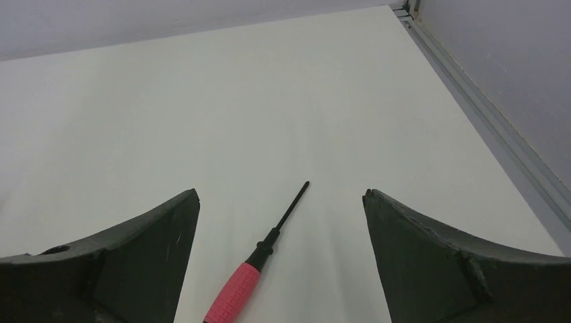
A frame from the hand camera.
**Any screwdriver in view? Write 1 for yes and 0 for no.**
1

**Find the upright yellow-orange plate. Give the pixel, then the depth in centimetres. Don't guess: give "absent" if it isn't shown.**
absent

